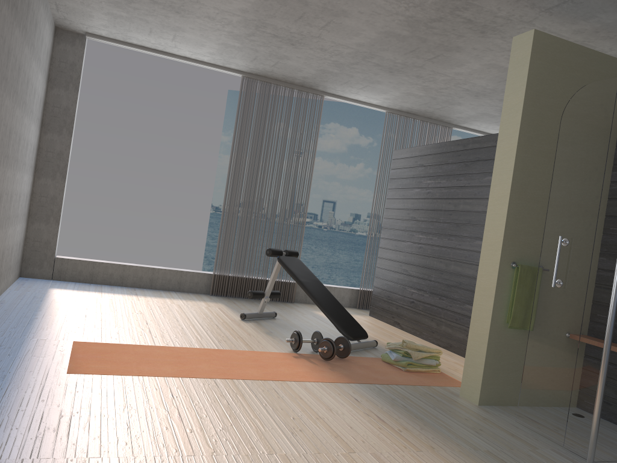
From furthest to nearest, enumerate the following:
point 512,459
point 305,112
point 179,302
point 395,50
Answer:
point 305,112
point 179,302
point 395,50
point 512,459

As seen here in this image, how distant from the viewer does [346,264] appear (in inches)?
1422

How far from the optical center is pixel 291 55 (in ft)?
18.4

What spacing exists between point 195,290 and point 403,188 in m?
2.83

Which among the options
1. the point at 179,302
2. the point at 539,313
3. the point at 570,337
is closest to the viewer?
the point at 570,337

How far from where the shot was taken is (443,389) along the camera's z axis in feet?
12.5

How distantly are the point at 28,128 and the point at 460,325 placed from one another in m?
4.50

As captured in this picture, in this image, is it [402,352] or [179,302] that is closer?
[402,352]

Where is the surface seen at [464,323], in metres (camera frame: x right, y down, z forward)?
(1.49, 0.88, 5.11)

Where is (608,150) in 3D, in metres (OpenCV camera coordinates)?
(1.63, -0.44, 2.91)

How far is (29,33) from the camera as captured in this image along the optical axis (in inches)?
170

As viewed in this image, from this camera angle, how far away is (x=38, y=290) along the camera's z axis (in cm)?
529

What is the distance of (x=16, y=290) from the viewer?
5125 mm

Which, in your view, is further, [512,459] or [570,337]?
[570,337]

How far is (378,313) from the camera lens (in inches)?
262

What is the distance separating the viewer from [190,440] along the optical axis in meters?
2.35

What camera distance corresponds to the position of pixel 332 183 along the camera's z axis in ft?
119

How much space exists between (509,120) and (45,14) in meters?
4.27

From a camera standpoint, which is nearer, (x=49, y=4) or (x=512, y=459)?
(x=512, y=459)

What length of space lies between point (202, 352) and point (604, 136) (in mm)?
2906

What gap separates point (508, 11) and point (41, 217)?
5.06 meters

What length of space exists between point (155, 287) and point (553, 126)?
15.3ft

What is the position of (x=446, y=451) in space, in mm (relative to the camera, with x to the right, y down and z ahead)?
(683, 1092, 2650)
